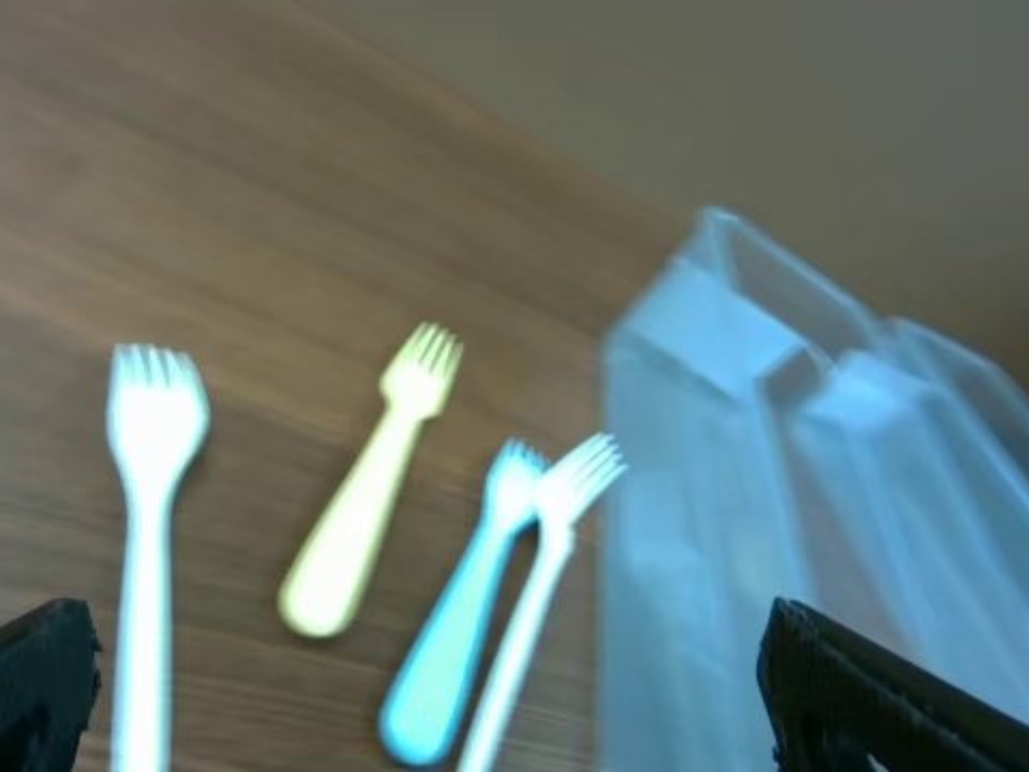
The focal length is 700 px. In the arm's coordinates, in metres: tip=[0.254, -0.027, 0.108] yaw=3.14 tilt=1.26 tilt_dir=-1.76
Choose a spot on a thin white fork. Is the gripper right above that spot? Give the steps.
Thin white fork: pixel (159, 406)
Going straight down, the gripper lands: below the picture
Error right in the picture ≈ -0.037 m
Error up in the picture ≈ 0.111 m
Picture right, in the arm's axes = (cos(yaw), sin(yaw)) = (cos(3.14), sin(3.14)) = (-1.000, 0.002)
Picture up, in the arm's axes = (-sin(yaw), cos(yaw)) = (-0.002, -1.000)
Move = error right × picture right + error up × picture up = -0.037 × (-1.000, 0.002) + 0.111 × (-0.002, -1.000) = (0.037, -0.111) m
Target = tip + move = (0.254, -0.027) + (0.037, -0.111) = (0.291, -0.138) m
Length of the move = √(0.037² + (-0.111)²) = 0.117 m
Lined up (within 0.02 m)? 0.117 ≥ 0.02, so no
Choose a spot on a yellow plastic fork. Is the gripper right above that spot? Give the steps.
Yellow plastic fork: pixel (331, 569)
Going straight down, the gripper lands: below the picture
Error right in the picture ≈ 0.032 m
Error up in the picture ≈ 0.074 m
Picture right, in the arm's axes = (cos(yaw), sin(yaw)) = (cos(3.14), sin(3.14)) = (-1.000, 0.002)
Picture up, in the arm's axes = (-sin(yaw), cos(yaw)) = (-0.002, -1.000)
Move = error right × picture right + error up × picture up = 0.032 × (-1.000, 0.002) + 0.074 × (-0.002, -1.000) = (-0.032, -0.074) m
Target = tip + move = (0.254, -0.027) + (-0.032, -0.074) = (0.222, -0.101) m
Length of the move = √((-0.032)² + (-0.074)²) = 0.081 m
Lined up (within 0.02 m)? 0.081 ≥ 0.02, so no
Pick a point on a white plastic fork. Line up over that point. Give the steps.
White plastic fork: pixel (588, 470)
Going straight down, the gripper lands: below the picture
Error right in the picture ≈ 0.154 m
Error up in the picture ≈ 0.158 m
Picture right, in the arm's axes = (cos(yaw), sin(yaw)) = (cos(3.14), sin(3.14)) = (-1.000, 0.002)
Picture up, in the arm's axes = (-sin(yaw), cos(yaw)) = (-0.002, -1.000)
Move = error right × picture right + error up × picture up = 0.154 × (-1.000, 0.002) + 0.158 × (-0.002, -1.000) = (-0.154, -0.158) m
Target = tip + move = (0.254, -0.027) + (-0.154, -0.158) = (0.100, -0.185) m
Length of the move = √((-0.154)² + (-0.158)²) = 0.221 m
Lined up to begin with (within 0.02 m)? 0.221 ≥ 0.02, so no
